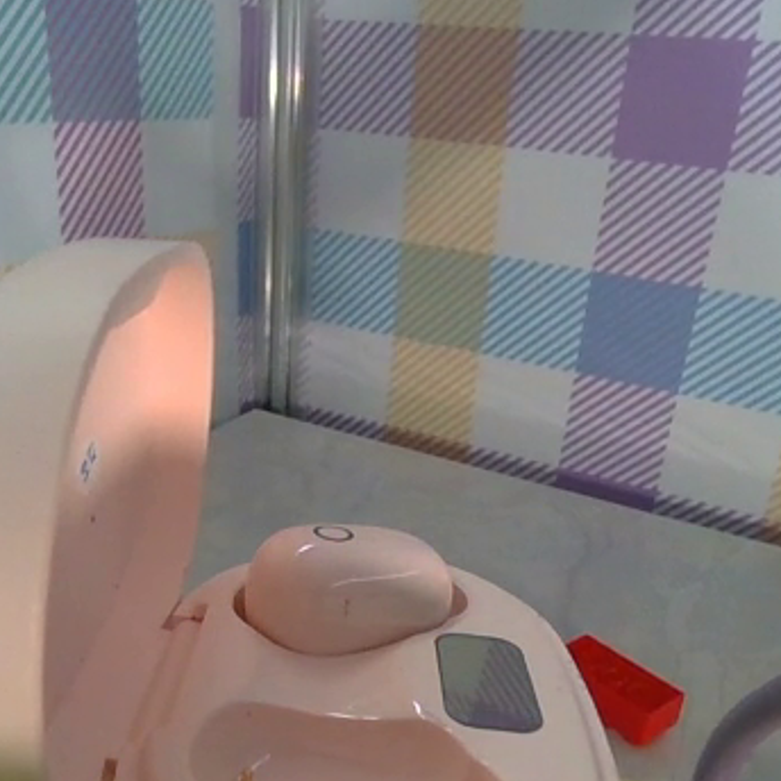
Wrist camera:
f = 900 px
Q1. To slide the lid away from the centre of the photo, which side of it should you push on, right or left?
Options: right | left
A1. right

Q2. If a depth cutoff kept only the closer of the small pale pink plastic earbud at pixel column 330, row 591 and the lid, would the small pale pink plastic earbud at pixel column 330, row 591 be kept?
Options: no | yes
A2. no

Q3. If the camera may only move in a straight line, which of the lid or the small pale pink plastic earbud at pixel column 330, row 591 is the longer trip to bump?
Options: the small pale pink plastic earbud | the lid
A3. the small pale pink plastic earbud

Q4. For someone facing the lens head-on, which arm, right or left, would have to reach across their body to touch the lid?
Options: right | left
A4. left

